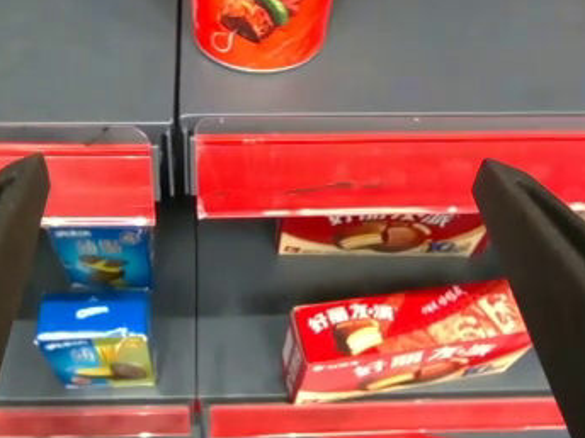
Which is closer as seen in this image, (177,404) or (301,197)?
(301,197)

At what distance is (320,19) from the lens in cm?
25.4

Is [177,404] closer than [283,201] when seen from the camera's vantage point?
No

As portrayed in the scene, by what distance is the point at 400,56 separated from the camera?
0.278 m

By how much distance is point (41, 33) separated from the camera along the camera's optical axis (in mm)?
268

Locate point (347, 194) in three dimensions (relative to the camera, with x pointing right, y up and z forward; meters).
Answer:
(0.025, 0.012, 0.263)

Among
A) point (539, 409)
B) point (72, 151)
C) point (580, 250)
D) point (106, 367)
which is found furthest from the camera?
point (539, 409)

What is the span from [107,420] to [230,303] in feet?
0.583

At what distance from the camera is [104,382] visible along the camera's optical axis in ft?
1.779

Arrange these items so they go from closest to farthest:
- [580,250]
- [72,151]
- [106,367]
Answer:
[580,250] < [72,151] < [106,367]

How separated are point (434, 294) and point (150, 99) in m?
0.375

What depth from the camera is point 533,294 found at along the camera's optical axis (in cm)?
11.0

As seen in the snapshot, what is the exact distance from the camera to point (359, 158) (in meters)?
0.255

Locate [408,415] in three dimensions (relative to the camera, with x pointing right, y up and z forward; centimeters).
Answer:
(11.9, -20.4, 60.7)

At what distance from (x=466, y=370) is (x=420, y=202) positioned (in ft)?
1.229

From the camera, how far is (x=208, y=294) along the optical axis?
63.5 cm

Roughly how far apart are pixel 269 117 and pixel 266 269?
0.425m

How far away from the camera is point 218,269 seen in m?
0.653

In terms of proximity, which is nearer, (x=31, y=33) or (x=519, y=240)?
(x=519, y=240)

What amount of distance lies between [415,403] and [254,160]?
1.449 ft

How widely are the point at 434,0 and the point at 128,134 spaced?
0.595ft

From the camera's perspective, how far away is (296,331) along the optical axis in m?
0.518

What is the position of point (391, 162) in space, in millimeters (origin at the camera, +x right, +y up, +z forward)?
(44, 26, 257)
